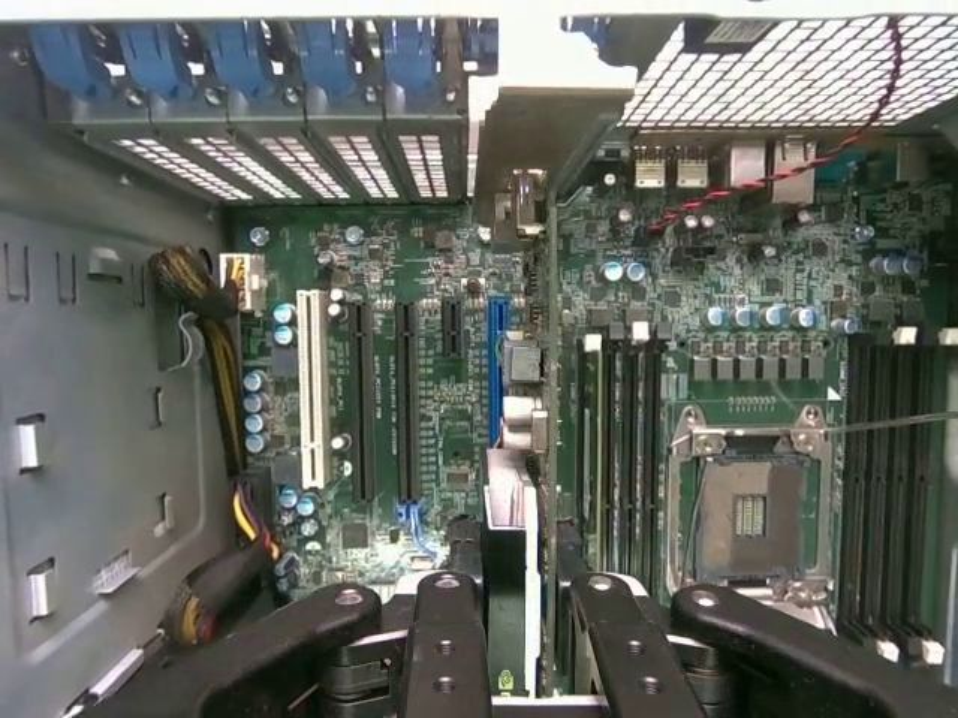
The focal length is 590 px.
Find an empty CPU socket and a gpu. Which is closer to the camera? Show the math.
Empty CPU socket: pixel (749, 509), depth ≈ 27.1 cm
Gpu: pixel (514, 593), depth ≈ 12.2 cm
Comparison: 12.2 < 27.1
Closer: gpu
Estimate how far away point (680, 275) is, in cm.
26.4
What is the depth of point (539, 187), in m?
0.13
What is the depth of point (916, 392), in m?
0.27
